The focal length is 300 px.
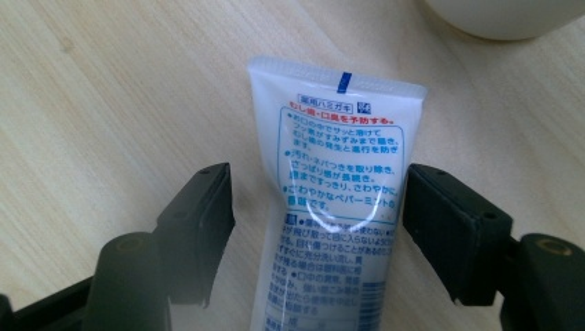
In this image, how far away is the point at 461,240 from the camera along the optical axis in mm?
68

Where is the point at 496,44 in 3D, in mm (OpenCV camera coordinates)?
(75, -44, 110)

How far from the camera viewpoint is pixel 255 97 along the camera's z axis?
101 millimetres

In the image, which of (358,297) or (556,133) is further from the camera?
(556,133)

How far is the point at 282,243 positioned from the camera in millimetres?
84

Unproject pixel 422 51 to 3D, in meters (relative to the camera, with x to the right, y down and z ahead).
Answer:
(0.049, -0.042, 0.111)

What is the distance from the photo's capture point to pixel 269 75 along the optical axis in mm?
99

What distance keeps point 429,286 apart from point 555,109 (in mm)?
79

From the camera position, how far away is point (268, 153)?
0.094 m

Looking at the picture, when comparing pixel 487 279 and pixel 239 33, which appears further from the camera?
pixel 239 33

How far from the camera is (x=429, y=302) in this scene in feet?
0.363

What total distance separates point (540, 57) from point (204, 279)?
135 millimetres

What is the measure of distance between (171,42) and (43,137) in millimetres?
65

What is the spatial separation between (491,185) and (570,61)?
0.173ft

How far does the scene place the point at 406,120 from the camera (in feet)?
0.334

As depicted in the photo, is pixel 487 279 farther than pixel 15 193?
No

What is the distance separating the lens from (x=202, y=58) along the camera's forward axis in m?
0.117

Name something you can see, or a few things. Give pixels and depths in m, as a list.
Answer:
- tube [331, 207]: 0.086 m
